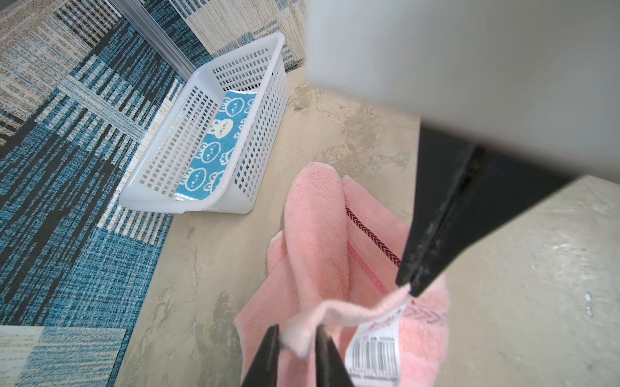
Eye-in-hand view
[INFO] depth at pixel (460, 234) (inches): 3.0
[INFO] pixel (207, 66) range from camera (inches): 20.1
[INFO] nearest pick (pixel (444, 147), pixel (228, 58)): pixel (444, 147)
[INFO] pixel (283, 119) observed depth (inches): 17.9
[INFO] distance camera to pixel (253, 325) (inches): 10.3
